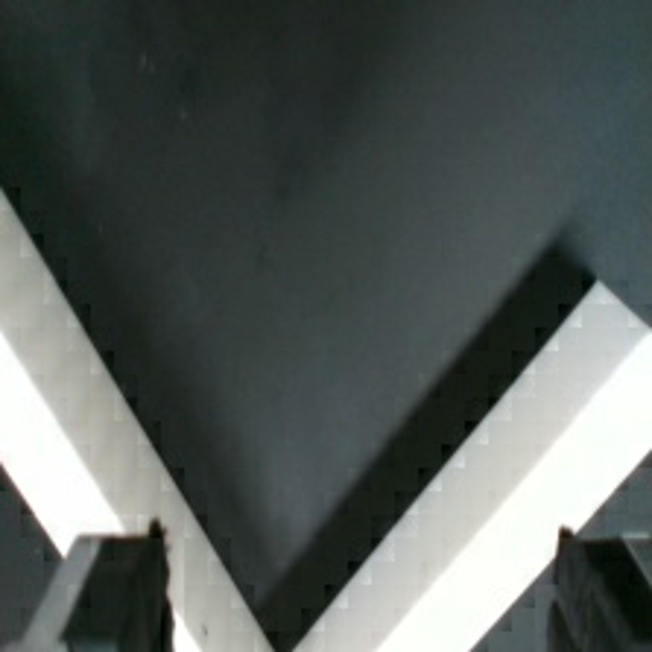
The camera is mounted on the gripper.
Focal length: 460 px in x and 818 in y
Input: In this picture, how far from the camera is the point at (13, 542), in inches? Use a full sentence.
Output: In this image, the depth of the point at (13, 542) is roughly 7.3 inches.
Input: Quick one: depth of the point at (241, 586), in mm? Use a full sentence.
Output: Seen from the camera, the point at (241, 586) lies at a depth of 172 millimeters.
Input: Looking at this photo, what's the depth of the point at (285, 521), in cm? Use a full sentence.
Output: The camera sees the point at (285, 521) at a depth of 16.8 centimeters.
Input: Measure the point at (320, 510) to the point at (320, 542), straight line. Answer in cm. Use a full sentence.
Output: The point at (320, 510) and the point at (320, 542) sit about 0.8 centimeters from each other.
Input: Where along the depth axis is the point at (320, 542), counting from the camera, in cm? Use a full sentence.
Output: The estimated depth of the point at (320, 542) from the camera is 17.0 centimeters.
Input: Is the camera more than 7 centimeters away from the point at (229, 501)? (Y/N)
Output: Y.
